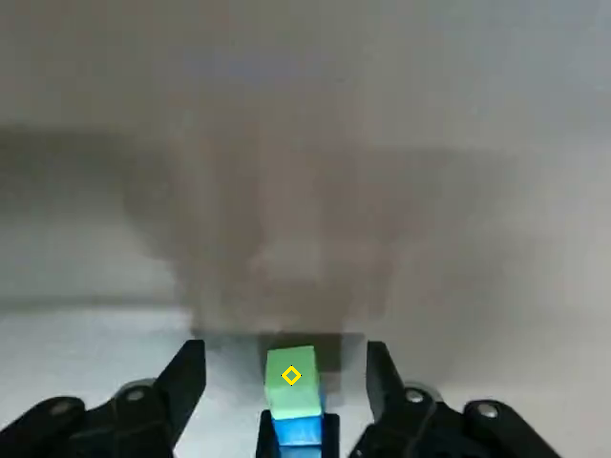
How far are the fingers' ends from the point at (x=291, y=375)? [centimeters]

Approximately 2.6cm.

